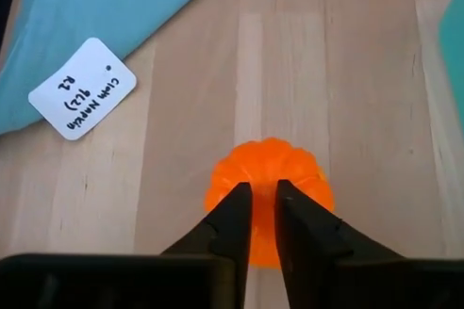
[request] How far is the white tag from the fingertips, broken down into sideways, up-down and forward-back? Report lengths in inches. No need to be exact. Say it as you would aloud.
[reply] four inches left, then one inch up, then two inches forward
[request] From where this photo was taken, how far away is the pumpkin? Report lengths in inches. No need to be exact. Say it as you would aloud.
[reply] five inches
